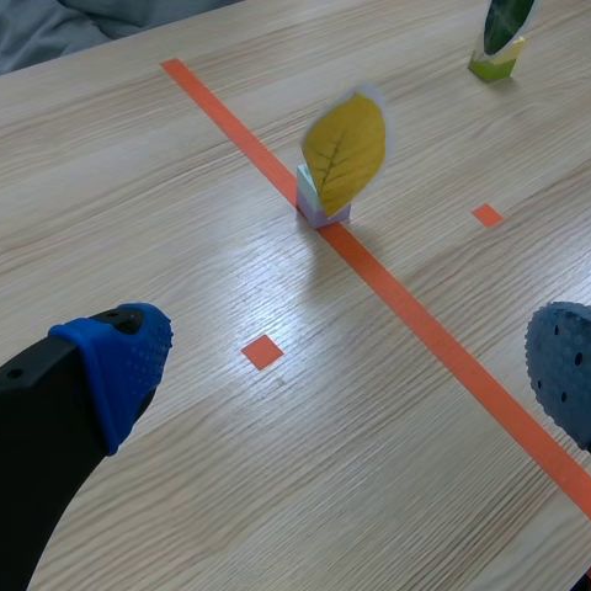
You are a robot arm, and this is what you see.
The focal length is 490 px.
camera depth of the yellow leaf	31 centimetres
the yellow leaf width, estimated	6 centimetres
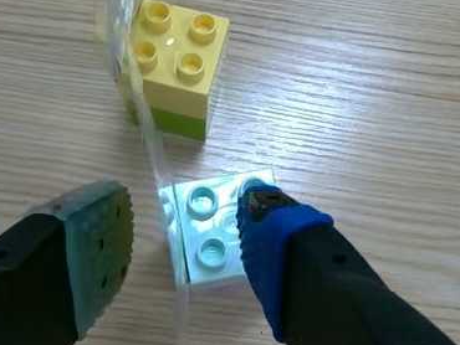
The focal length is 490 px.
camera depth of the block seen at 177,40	17 centimetres
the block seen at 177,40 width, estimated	3 centimetres
